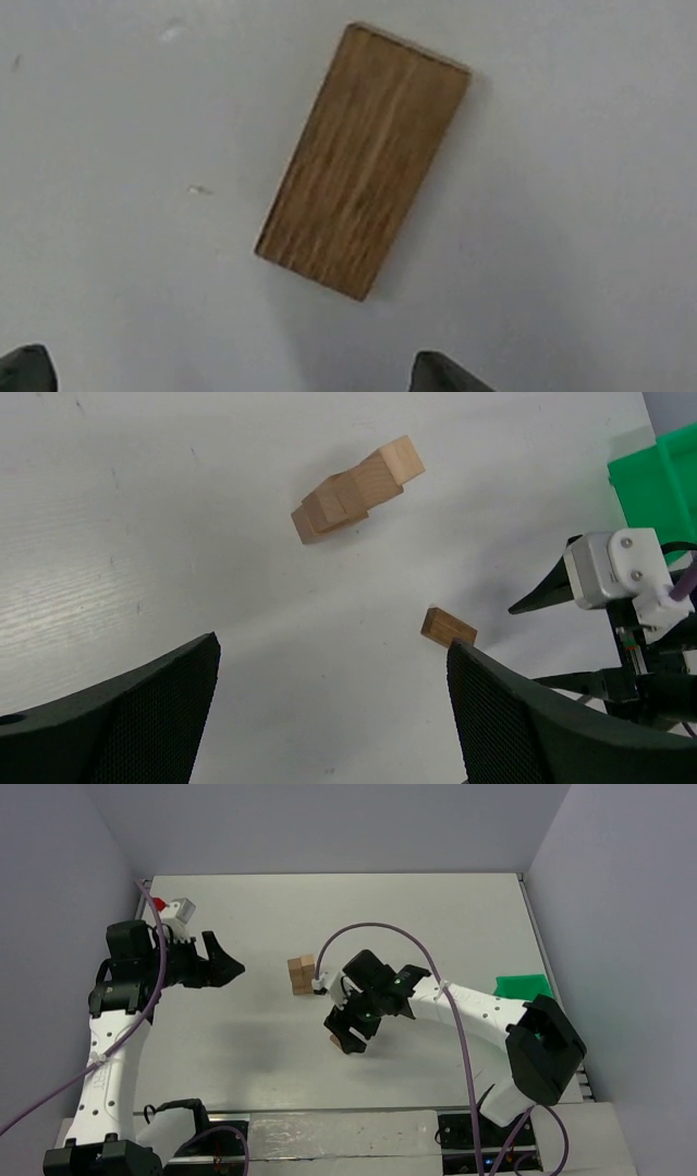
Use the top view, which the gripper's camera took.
What's the depth of the loose block at pixel <366, 160> in this frame? Answer in centimetres.

19.2 centimetres

Before I go further, how long is the loose block at pixel <366, 160>? Answer in centimetres.

5.9 centimetres

Find the depth of the counter at pixel <668, 13>. Answer in centimetres.

18.1 centimetres

the loose block at pixel <366, 160> broader than 4.9 centimetres
Yes or no?

no

